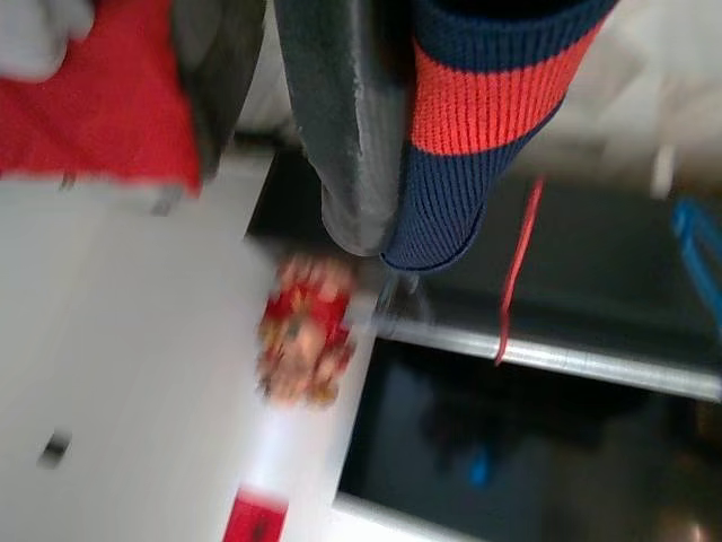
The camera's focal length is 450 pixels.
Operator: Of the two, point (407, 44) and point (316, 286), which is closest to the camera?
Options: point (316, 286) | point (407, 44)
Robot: point (407, 44)
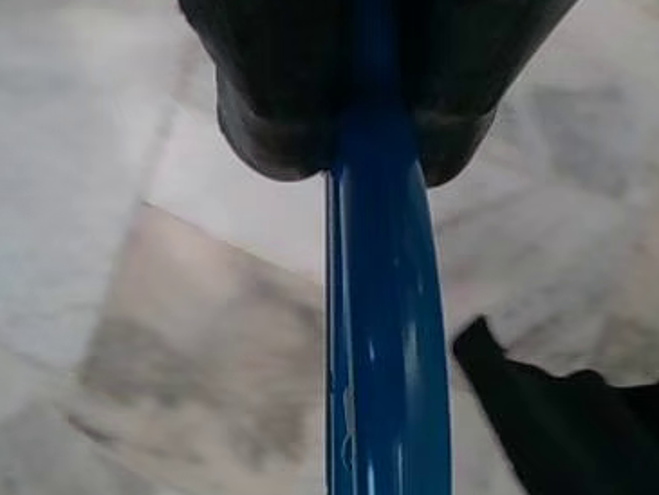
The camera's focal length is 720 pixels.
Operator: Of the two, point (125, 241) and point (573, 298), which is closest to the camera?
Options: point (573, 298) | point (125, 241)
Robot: point (125, 241)
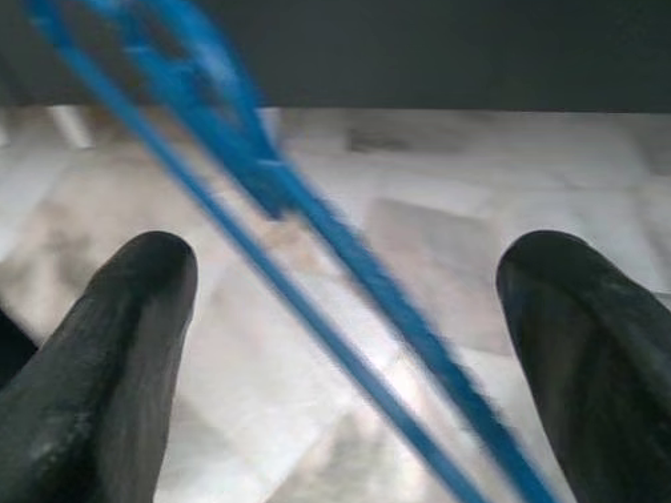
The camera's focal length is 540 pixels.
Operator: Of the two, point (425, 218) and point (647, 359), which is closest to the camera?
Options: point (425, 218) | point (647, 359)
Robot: point (647, 359)
